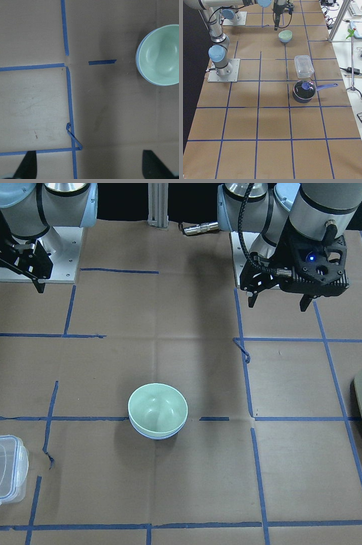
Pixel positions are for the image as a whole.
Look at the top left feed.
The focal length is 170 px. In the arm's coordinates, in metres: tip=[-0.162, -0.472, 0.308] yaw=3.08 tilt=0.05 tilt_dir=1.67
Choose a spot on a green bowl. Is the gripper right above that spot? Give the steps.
Green bowl: pixel (165, 54)
Spot straight below the gripper: (81, 94)
Offset right in the picture ≈ 0.216 m
Offset up in the picture ≈ 0.104 m
Picture right, in the arm's axes = (cos(yaw), sin(yaw)) = (cos(3.08), sin(3.08)) = (-0.998, 0.062)
Picture up, in the arm's axes = (-sin(yaw), cos(yaw)) = (-0.062, -0.998)
Move = offset right × picture right + offset up × picture up = 0.216 × (-0.998, 0.062) + 0.104 × (-0.062, -0.998) = (-0.222, -0.090) m
Goal = tip + move = (-0.162, -0.472) + (-0.222, -0.090) = (-0.384, -0.562) m
Distance to move = √((-0.222)² + (-0.090)²) = 0.240 m
Lined up (within 0.02 m)? 0.240 ≥ 0.02, so no
